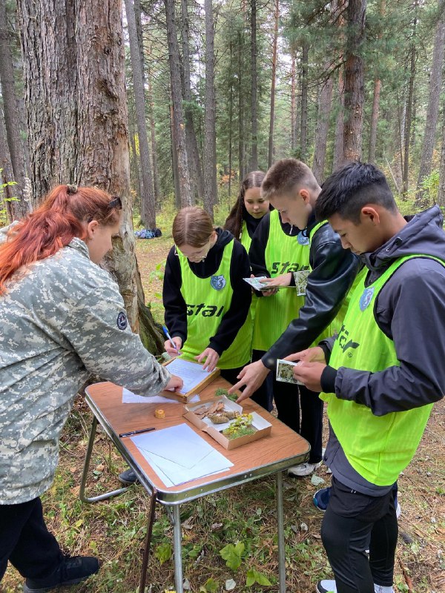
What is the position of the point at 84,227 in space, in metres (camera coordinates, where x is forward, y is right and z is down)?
(1.54, -0.56, -0.28)

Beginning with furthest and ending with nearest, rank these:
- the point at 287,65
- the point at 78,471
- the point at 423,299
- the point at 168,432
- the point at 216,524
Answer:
the point at 287,65, the point at 78,471, the point at 216,524, the point at 168,432, the point at 423,299

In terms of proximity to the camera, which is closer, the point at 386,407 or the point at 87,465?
the point at 386,407

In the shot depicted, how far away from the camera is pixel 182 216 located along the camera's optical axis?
238cm

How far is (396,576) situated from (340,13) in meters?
8.26

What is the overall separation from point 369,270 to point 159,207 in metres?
21.3

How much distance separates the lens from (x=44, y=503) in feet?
8.64

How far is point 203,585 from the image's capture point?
2.06 m

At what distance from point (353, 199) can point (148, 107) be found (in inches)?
890

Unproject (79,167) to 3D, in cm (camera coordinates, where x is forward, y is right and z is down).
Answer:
(288, -108, -98)

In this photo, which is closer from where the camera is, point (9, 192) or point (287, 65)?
point (9, 192)

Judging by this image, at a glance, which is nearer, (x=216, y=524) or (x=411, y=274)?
(x=411, y=274)

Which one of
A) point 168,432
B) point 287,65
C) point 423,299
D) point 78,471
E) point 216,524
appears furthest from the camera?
point 287,65

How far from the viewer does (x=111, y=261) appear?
313 centimetres

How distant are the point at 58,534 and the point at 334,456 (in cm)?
193

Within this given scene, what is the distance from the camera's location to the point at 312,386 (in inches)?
59.6

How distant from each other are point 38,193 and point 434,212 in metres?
2.90

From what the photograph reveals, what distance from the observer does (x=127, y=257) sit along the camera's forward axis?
10.5ft

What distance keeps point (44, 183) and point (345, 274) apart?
2.45 metres

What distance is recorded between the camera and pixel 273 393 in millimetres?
3219

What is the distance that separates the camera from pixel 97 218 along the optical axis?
1583mm

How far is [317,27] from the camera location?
710 cm

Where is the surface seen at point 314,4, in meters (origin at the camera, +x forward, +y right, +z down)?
(7.06, 1.70, -5.41)
